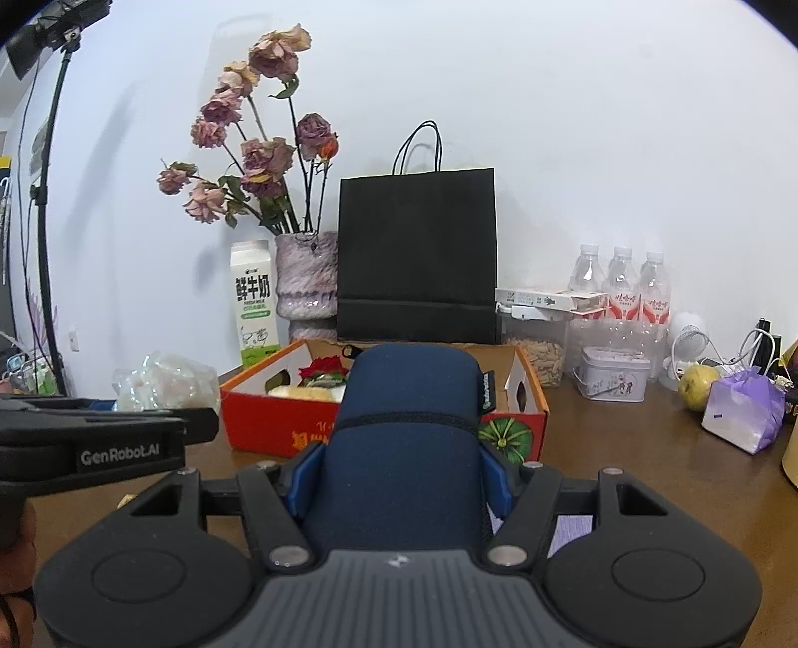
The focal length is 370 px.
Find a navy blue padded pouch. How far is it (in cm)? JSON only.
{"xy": [400, 471], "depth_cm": 11.1}
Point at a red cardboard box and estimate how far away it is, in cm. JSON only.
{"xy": [264, 423], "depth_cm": 35.0}
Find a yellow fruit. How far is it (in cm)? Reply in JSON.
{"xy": [697, 381], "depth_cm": 39.4}
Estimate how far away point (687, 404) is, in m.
0.41
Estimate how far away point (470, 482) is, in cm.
11.1
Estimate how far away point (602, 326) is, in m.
0.53
